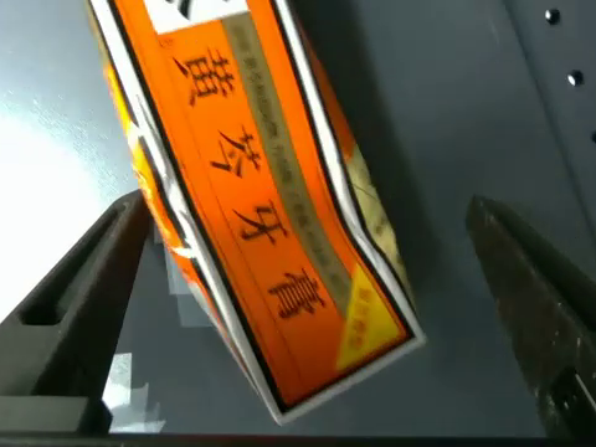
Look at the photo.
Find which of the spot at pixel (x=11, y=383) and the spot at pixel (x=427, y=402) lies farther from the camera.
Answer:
spot at pixel (x=427, y=402)
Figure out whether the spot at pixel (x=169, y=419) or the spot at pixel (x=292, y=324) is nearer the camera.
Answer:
spot at pixel (x=292, y=324)
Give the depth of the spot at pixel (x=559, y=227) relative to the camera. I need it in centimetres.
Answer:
17.5
